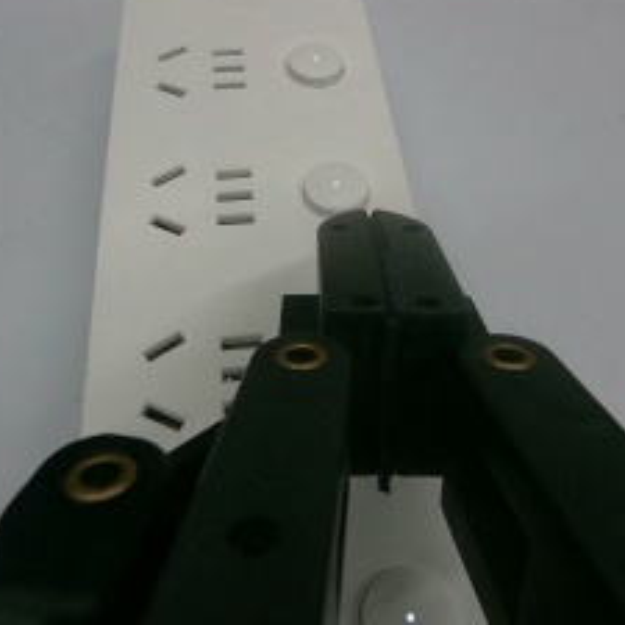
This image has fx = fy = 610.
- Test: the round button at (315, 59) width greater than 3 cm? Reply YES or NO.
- NO
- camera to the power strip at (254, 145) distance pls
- 13.9 cm
